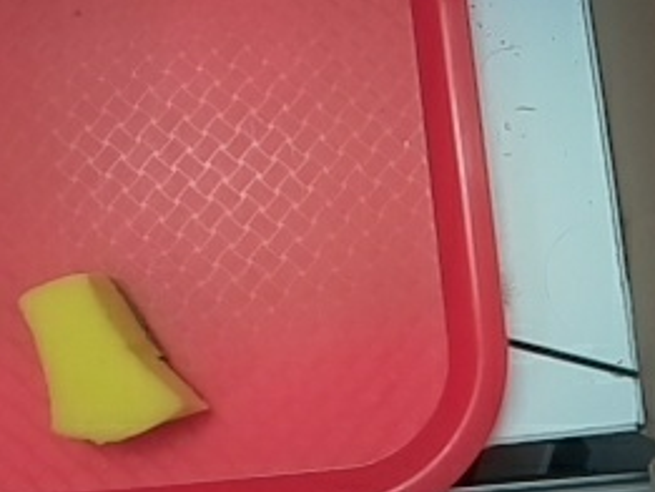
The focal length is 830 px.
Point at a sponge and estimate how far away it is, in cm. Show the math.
Location: (106, 362)
Endpoints: (74, 274), (137, 435)
Span in pixels = sqrt((137 - 74)^2 + (435 - 274)^2) = 173 px
True span: about 5.4 cm
Distance from the camera = focal length * true span / span in pixels = 830 * 5.4 / 173 = 25.9 cm
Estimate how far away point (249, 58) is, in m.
0.294
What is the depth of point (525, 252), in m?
0.289
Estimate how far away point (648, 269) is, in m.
0.269
